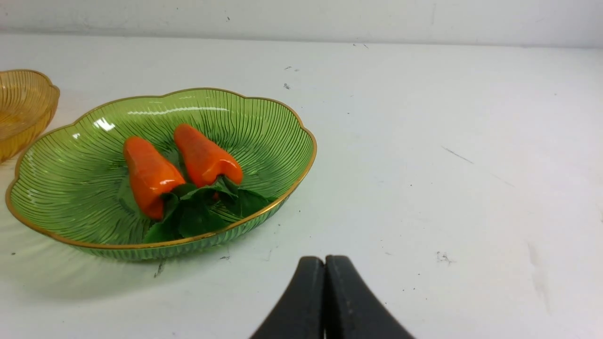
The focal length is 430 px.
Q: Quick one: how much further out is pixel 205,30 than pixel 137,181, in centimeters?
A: 39.6 centimeters
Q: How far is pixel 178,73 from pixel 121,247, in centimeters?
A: 38.8 centimeters
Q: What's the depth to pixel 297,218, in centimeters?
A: 34.8 centimeters
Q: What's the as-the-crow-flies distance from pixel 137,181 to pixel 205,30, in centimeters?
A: 47.0 centimeters
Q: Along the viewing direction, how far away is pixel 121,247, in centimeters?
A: 25.6 centimeters
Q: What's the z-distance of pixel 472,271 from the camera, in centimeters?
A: 30.8 centimeters
